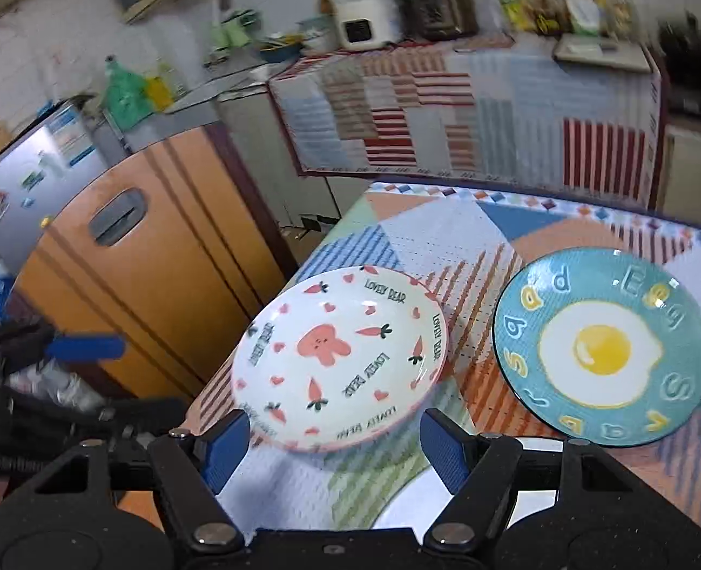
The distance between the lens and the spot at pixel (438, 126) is 1.202 m.
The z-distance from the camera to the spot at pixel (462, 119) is 1.142 m.
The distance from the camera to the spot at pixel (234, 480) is 0.310 m.
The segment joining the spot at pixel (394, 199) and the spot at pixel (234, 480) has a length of 0.406 m.
